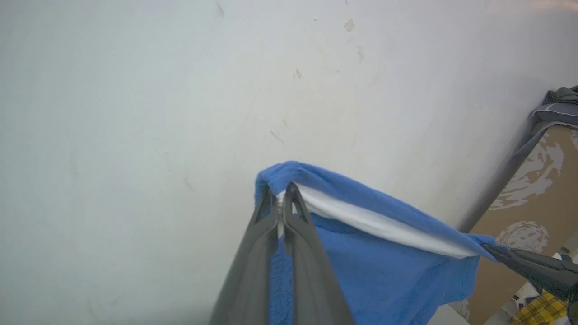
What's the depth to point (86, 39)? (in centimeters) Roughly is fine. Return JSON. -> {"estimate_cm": 21}
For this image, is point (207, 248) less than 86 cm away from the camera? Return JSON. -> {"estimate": true}
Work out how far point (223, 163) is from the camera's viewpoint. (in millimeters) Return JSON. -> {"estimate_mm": 328}
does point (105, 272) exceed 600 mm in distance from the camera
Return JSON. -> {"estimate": false}
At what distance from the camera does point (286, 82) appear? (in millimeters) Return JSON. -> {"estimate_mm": 318}
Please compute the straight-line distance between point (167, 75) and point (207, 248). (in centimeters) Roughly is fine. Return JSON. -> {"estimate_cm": 29}
